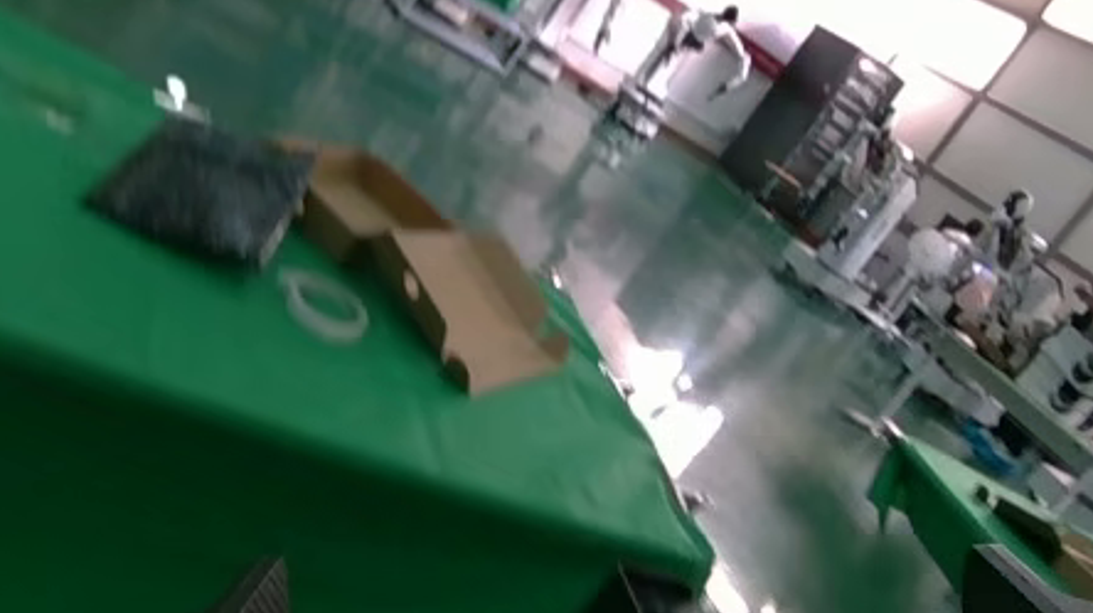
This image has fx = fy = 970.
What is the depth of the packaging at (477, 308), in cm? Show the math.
True size: about 21.4 cm
Edges: (427, 232), (525, 379)
Apparent size = sqrt((525 - 427)^2 + (379 - 232)^2) = 177 px
Depth = focal length * true size / apparent size = 970 * 21.4 / 177 = 117.3 cm
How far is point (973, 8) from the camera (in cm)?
911.0
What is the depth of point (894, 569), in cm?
374.1
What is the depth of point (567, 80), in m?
8.43
